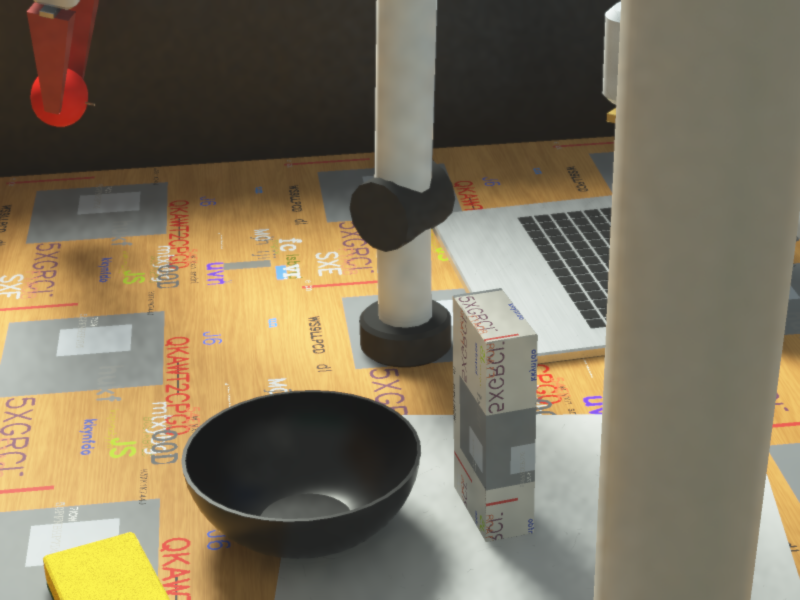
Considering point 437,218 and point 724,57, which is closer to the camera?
point 724,57

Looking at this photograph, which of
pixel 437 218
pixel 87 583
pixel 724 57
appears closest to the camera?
pixel 724 57

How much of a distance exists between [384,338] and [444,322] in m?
0.06

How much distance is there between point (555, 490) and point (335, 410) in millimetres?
193

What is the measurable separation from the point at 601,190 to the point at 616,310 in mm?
1144

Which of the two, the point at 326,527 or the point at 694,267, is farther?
the point at 326,527

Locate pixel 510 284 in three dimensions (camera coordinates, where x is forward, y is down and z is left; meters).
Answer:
(1.598, -0.016, -0.112)

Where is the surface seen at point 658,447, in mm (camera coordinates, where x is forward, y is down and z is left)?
(720, 67, -118)

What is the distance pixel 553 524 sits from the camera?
124.9 cm

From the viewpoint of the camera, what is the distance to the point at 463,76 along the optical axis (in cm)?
192.0

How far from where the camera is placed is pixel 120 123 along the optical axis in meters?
1.90

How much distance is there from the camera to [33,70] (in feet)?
6.08

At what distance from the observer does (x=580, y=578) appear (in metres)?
1.19

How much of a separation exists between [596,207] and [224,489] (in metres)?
0.67

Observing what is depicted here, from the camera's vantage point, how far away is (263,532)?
115.3 centimetres

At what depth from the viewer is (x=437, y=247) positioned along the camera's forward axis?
5.598 feet

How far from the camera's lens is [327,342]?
1.52 metres
